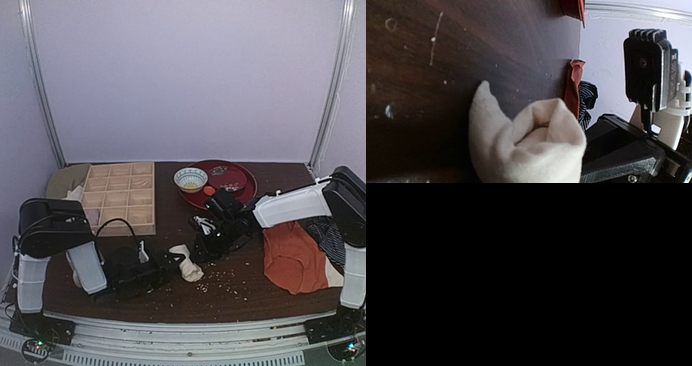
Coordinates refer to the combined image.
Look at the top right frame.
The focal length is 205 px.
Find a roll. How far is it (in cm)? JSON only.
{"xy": [532, 160], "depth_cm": 6.6}
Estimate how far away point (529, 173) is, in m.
0.064
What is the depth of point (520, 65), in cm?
13.7
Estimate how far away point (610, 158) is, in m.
0.121
